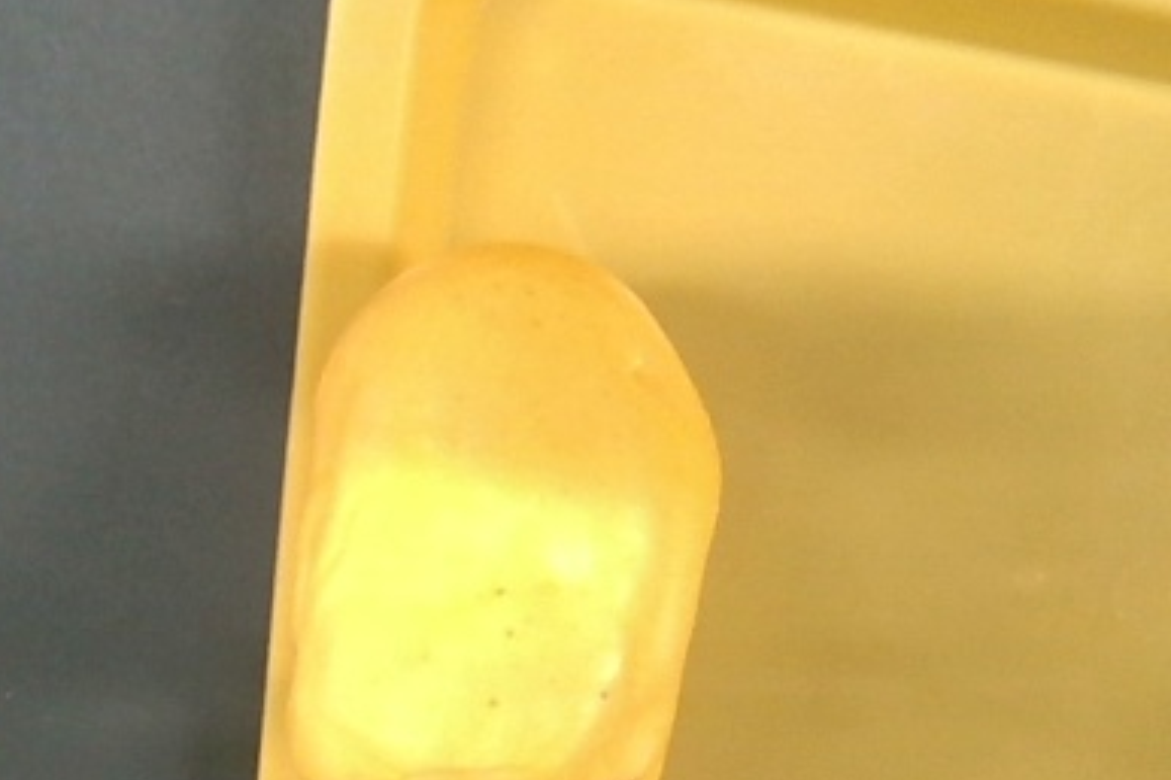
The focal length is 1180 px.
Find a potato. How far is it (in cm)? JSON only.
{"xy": [517, 468], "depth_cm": 14.5}
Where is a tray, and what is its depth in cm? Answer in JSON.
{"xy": [1063, 235], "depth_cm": 24.1}
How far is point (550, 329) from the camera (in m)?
0.153
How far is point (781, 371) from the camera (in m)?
0.244
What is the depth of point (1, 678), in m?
0.251
